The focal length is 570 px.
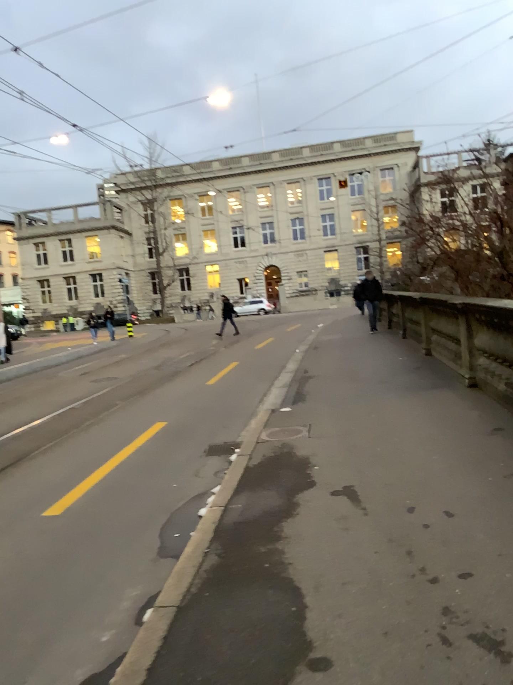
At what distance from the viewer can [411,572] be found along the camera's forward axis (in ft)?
9.22

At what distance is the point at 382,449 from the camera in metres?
4.87

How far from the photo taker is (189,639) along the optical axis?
2496 millimetres

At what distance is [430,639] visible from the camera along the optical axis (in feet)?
7.54

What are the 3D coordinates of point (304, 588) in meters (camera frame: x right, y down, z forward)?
(0.25, 1.26, 2.82)

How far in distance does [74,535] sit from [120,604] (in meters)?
1.18

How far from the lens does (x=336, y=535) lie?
11.0ft

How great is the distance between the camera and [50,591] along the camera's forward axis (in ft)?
10.9

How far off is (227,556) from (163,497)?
1.42 m

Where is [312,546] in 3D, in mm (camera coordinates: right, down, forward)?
(331, 1215, 3264)

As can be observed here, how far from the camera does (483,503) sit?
353 centimetres

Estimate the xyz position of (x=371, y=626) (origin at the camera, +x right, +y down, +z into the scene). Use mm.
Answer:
(500, 1251, 2434)

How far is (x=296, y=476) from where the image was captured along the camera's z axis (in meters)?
4.51

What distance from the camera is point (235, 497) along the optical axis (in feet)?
13.9
